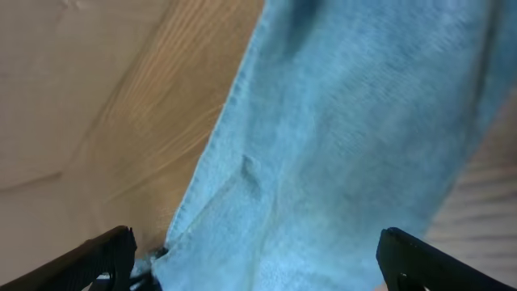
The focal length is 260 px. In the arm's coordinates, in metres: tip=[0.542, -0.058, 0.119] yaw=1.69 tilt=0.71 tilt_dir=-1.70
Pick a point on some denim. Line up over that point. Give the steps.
Denim: at (339, 145)
Where the gripper would land: (367, 158)
Offset right in the image ≈ -0.022 m
Offset up in the image ≈ 0.006 m
Image right, in the arm's axes = (cos(yaw), sin(yaw)) = (cos(1.69), sin(1.69)) = (-0.119, 0.993)
Image up, in the arm's axes = (-sin(yaw), cos(yaw)) = (-0.993, -0.119)
Move = offset right × image right + offset up × image up = -0.022 × (-0.119, 0.993) + 0.006 × (-0.993, -0.119) = (-0.003, -0.023) m
Target = tip + move = (0.542, -0.058) + (-0.003, -0.023) = (0.539, -0.081) m
Length of the move = √((-0.003)² + (-0.023)²) = 0.023 m
Lined up already (within 0.02 m)? 0.023 ≥ 0.02, so no
